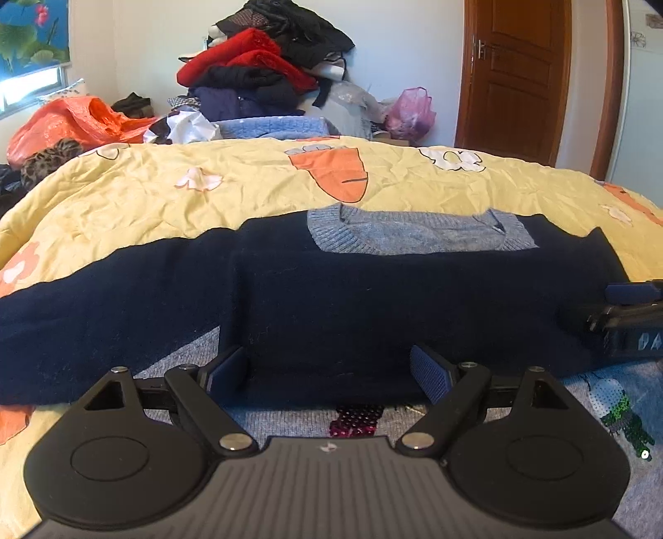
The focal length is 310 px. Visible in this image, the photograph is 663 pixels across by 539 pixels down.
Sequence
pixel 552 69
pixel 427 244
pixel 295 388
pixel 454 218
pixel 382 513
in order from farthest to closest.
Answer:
pixel 552 69, pixel 454 218, pixel 427 244, pixel 295 388, pixel 382 513

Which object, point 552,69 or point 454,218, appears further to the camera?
point 552,69

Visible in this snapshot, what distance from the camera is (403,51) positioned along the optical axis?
62.69 inches

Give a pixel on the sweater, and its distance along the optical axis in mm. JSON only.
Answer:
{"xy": [373, 299], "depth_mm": 167}

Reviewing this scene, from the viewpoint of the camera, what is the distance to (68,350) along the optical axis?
13.7 centimetres

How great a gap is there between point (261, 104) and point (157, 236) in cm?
121.4

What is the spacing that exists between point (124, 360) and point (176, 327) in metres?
0.037

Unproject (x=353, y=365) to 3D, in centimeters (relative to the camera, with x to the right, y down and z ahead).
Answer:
(1.2, 4.2, 14.2)

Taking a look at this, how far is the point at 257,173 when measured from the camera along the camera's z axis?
1.103 feet

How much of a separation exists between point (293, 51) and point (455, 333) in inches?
63.75

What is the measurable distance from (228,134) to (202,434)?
26.65 inches

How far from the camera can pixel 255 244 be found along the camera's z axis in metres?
0.226

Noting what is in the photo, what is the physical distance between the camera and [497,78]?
1551 millimetres

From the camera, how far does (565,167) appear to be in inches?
70.44

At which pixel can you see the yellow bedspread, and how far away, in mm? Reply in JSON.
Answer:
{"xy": [166, 195], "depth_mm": 294}

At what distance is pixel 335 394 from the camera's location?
131 mm

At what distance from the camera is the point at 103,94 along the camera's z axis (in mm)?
1639

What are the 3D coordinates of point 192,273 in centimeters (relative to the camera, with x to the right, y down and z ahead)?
(-9.1, -0.1, 19.6)

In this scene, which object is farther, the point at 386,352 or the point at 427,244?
the point at 427,244
